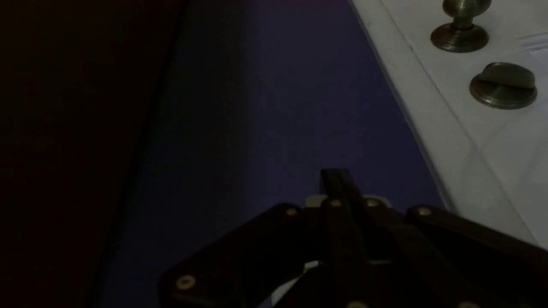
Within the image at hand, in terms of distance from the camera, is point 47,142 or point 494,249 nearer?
point 494,249

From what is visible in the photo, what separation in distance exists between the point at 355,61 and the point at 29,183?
1.205 ft

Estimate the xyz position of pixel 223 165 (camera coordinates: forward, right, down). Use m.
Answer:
(0.342, -0.057, 0.012)

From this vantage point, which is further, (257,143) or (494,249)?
(257,143)

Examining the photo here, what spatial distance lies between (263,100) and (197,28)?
246 millimetres

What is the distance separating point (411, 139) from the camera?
0.320 metres

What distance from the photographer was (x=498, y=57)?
38.5cm

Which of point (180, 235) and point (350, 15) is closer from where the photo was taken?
point (180, 235)

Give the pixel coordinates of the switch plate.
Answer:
[315,201]

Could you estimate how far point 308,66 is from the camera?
1.395ft

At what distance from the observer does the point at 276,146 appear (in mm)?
346

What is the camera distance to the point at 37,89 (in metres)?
0.239

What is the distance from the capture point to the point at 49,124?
247mm

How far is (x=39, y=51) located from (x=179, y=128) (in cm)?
16.6

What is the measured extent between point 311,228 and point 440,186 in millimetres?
206

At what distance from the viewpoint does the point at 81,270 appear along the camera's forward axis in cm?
26.4

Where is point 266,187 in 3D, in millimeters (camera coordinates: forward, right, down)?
(316, -10, 33)

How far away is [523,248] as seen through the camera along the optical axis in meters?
0.099
